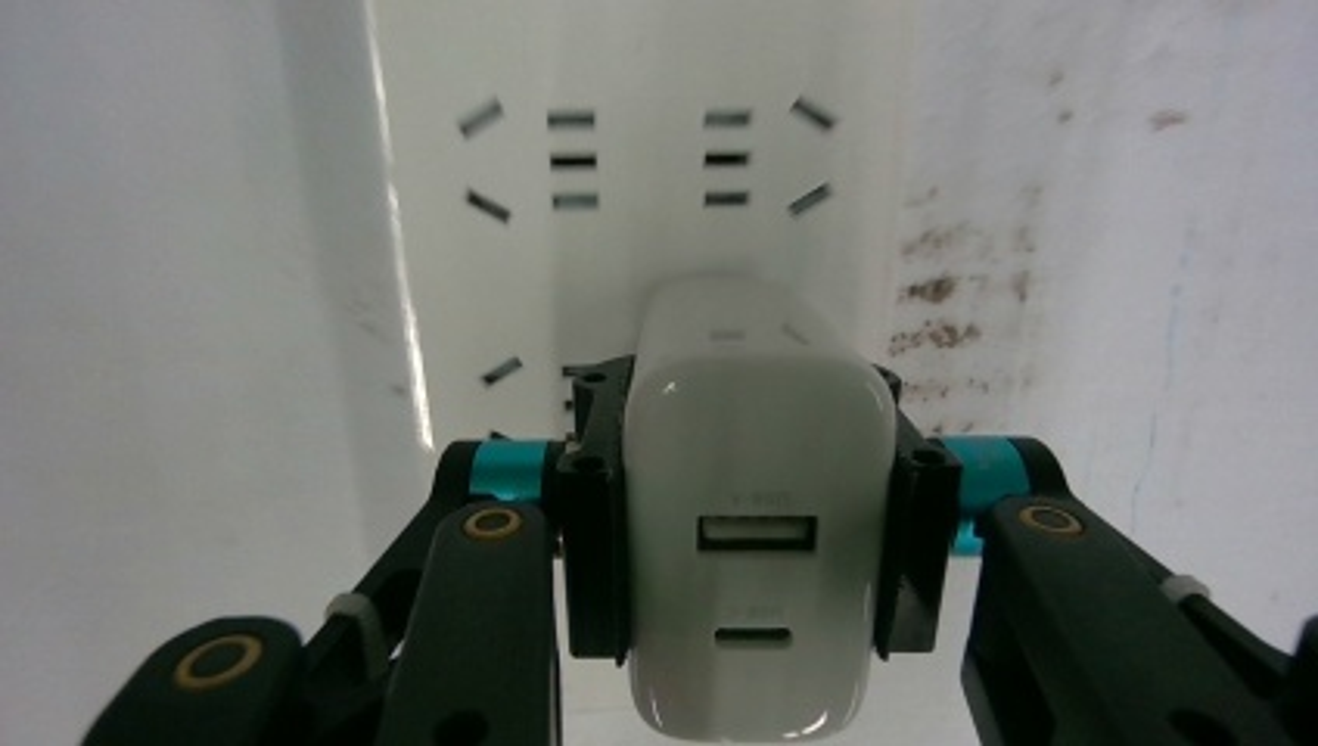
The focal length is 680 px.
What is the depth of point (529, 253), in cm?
11.2
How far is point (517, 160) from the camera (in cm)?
10.8
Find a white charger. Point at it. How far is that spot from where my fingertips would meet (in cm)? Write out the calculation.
Where the fingertips would meet: at (711, 411), depth ≈ 11.2 cm
White charger: at (763, 411), depth ≈ 7.2 cm
Forward = object depth − fingertip depth = 7.2 − 11.2 = -4.0 cm
Right of the fingertips ≈ 0.2 cm
Down from the fingertips ≈ -0.2 cm
Straight-line distance = √(forward² + right² + down²) = √((-4.0)² + 0.2² + (-0.2)²) = 4.0 cm
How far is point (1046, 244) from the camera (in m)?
0.149
